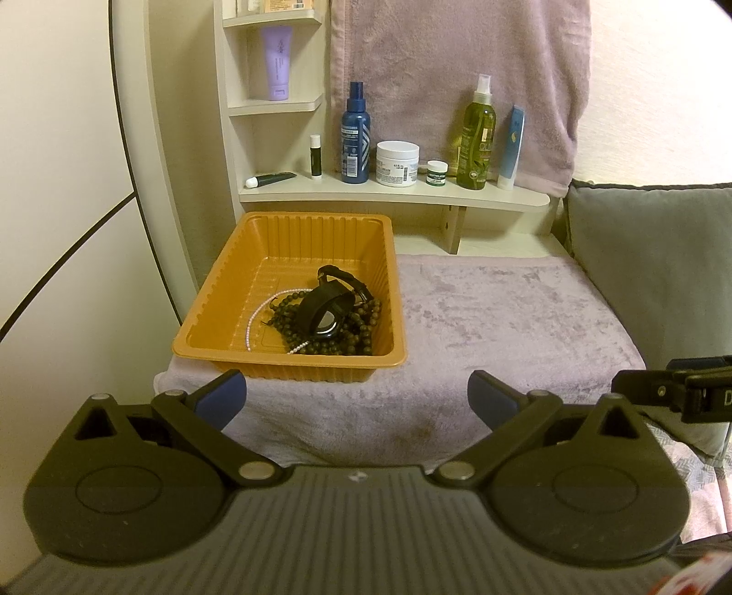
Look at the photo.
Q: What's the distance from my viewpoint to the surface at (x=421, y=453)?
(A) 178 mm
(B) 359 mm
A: B
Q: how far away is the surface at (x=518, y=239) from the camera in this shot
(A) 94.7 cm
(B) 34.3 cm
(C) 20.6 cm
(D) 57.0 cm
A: D
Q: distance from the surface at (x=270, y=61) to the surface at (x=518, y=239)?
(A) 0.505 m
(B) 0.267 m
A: A
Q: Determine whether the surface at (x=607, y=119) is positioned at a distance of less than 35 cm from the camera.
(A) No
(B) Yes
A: A
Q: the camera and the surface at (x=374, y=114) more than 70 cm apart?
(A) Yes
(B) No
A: B
